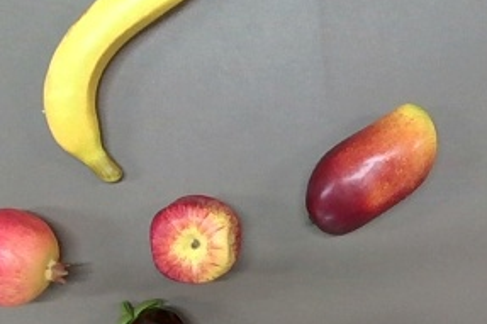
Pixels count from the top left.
Were the wrist camera rolled upside down about its lens axis, would the pink-red round fruit at column 4, row 256 show up to the right or left of the red-and-yellow mango-like fruit at column 374, row 168?
Right.
Reading the image from its top edge downward, does the red-and-yellow mango-like fruit at column 374, row 168 come after the pink-red round fruit at column 4, row 256?
No.
To remove the red-and-yellow mango-like fruit at column 374, row 168 from the shot by discarding one half, left or right, which half goes?
Right.
